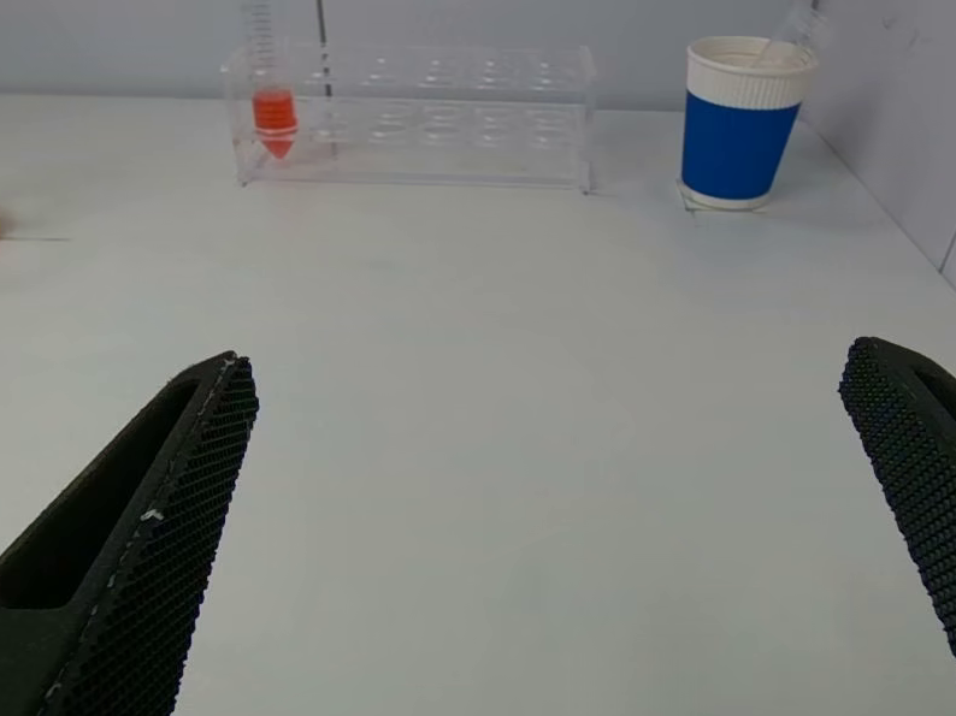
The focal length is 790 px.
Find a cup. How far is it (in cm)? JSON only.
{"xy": [742, 93], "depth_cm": 45.3}
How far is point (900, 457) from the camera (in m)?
0.109
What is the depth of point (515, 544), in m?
0.283
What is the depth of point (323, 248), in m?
0.457
